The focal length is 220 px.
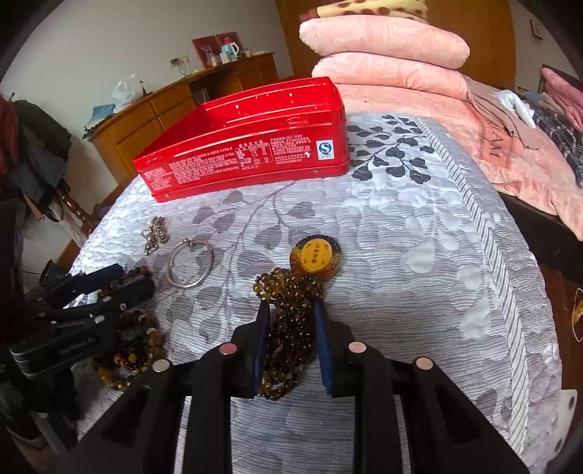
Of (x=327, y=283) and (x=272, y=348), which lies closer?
(x=272, y=348)

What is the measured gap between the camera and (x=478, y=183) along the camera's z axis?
6.57 inches

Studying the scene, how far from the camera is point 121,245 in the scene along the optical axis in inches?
8.60

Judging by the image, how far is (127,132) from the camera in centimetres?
105.2

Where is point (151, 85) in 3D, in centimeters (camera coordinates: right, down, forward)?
(-128.4, -149.0, 132.8)

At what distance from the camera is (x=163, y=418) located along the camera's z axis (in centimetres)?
4.2

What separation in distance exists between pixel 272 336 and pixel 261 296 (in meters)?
0.027

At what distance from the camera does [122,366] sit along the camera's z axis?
10.8 centimetres

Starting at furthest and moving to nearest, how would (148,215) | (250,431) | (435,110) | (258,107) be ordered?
(435,110) > (258,107) > (148,215) > (250,431)

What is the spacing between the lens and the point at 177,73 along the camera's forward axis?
1497 mm

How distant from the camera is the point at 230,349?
7.4 cm

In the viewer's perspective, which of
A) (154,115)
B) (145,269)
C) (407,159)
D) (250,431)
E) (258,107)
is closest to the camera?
(250,431)

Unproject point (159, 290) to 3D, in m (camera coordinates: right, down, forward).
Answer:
(-0.110, 0.035, 0.162)

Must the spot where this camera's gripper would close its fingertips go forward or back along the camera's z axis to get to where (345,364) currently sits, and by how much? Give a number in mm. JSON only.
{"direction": "back", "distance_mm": 61}

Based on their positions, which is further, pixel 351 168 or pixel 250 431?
pixel 351 168

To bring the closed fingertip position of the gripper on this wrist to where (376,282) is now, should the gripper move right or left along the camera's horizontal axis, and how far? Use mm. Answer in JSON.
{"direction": "right", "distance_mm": 52}

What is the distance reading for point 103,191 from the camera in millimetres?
1345

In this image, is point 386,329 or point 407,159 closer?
point 386,329

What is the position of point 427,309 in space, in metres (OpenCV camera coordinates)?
(0.080, 0.036, 0.112)

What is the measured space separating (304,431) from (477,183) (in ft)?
0.857

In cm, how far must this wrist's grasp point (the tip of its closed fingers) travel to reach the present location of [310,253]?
3.9

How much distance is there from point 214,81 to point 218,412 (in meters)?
2.496

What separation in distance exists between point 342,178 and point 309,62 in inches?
160.91

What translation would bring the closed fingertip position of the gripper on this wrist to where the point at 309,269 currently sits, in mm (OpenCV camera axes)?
(10, -24, 8)

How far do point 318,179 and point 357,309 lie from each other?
0.135 meters

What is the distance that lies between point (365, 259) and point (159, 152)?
227 mm

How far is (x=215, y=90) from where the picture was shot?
175.1cm
